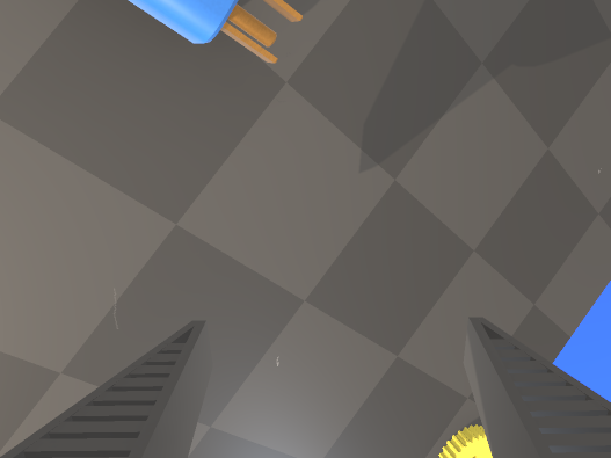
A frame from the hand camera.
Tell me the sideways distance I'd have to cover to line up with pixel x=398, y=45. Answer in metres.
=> 0.021 m to the right
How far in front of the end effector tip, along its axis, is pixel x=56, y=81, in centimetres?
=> 2.7 cm
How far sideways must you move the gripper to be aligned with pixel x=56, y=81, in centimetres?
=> 7.3 cm to the left
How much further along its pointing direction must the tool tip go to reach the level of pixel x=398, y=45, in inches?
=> 2.8 in
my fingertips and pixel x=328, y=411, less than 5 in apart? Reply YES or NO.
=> YES
